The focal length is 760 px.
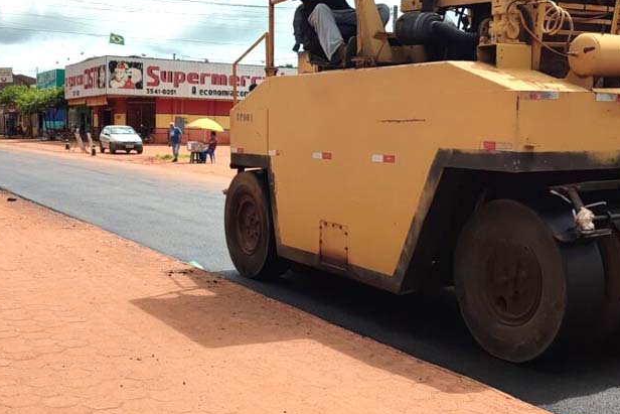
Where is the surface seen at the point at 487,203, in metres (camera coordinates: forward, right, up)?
(5.09, 1.20, 0.02)

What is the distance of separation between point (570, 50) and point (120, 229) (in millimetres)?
8256

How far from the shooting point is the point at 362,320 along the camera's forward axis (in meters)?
6.35

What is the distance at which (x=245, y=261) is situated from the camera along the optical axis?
8029 millimetres

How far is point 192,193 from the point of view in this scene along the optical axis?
17.7m

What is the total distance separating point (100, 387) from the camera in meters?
4.42

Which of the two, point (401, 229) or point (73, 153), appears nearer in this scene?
point (401, 229)

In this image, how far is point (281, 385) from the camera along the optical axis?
4.50 metres

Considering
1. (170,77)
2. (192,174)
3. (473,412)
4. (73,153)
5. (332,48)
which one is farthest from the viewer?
(170,77)

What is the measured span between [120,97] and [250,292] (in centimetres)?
4851

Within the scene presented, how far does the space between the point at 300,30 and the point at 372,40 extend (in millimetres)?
1083

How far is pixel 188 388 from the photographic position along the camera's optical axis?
4.42 metres

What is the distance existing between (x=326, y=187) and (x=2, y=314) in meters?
2.72

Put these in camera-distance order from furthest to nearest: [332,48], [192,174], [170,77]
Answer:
[170,77], [192,174], [332,48]

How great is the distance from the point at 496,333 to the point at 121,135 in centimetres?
3735

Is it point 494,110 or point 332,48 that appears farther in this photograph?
point 332,48

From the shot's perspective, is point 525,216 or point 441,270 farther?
point 441,270

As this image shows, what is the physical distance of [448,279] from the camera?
19.2 feet

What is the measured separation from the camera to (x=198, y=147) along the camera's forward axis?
31518 mm

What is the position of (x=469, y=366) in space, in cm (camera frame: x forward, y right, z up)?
(509, 107, -107)

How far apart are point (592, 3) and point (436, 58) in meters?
1.26

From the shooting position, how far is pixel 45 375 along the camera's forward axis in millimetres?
4630

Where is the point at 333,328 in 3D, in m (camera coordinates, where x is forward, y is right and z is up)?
(5.89, 0.19, -0.94)
